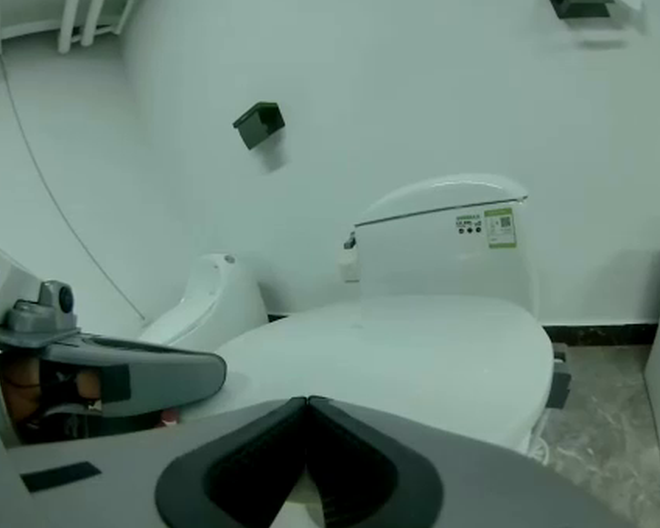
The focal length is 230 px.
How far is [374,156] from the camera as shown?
0.758 m

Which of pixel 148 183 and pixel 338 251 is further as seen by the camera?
pixel 148 183

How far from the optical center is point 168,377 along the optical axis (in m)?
0.111

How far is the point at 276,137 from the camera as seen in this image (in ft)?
2.938

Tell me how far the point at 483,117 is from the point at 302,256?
0.878 m

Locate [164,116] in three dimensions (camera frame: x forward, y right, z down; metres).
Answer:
(1.161, -1.035, -0.968)

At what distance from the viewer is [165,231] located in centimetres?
142.4

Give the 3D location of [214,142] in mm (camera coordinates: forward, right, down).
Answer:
(1067, -591, -641)

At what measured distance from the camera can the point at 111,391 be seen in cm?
8.2

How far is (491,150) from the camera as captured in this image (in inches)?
22.69

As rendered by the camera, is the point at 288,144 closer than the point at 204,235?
Yes

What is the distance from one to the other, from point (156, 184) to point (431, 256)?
1.793 meters

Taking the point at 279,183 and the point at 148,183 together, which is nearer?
the point at 279,183

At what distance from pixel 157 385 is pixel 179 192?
66.96 inches

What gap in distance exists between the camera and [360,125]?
730 mm

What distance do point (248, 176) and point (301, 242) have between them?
0.414 meters

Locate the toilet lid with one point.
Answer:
(421, 341)

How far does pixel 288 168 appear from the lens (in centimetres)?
93.5
